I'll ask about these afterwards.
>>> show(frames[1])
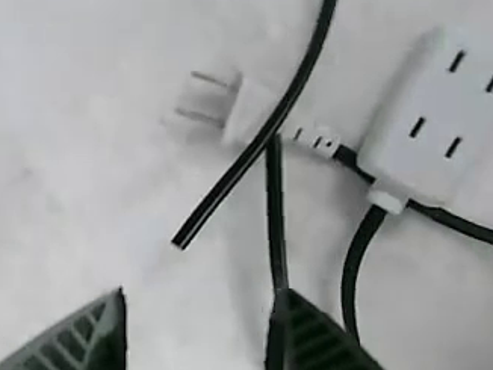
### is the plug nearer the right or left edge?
Right.

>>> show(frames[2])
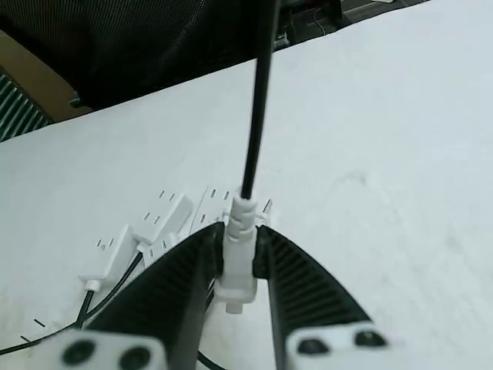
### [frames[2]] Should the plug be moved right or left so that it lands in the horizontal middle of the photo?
Right.

